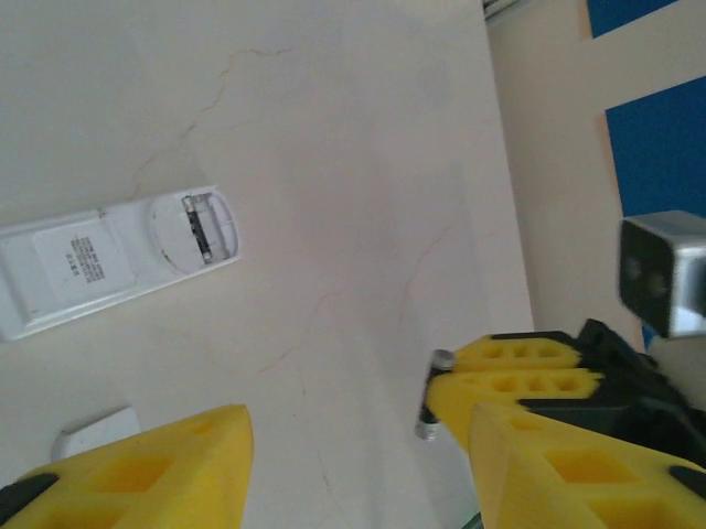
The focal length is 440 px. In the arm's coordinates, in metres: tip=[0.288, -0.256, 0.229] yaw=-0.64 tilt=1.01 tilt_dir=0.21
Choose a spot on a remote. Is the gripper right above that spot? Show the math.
Remote: at (111, 260)
Spot straight below the gripper: (83, 395)
Error right in the picture ≈ 0.001 m
Error up in the picture ≈ 0.073 m
Picture right, in the arm's axes = (cos(yaw), sin(yaw)) = (cos(-0.64), sin(-0.64)) = (0.802, -0.597)
Picture up, in the arm's axes = (-sin(yaw), cos(yaw)) = (0.597, 0.802)
Move = error right × picture right + error up × picture up = 0.001 × (0.802, -0.597) + 0.073 × (0.597, 0.802) = (0.044, 0.058) m
Target = tip + move = (0.288, -0.256) + (0.044, 0.058) = (0.332, -0.198) m
Length of the move = √(0.044² + 0.058²) = 0.073 m
Lined up (within 0.02 m)? 0.073 ≥ 0.02, so no
